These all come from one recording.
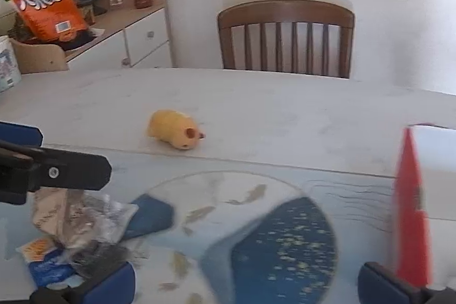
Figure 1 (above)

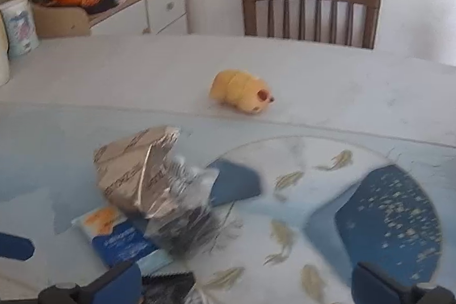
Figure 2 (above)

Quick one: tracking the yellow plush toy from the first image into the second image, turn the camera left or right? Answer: Right.
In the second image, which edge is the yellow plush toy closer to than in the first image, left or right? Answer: Right.
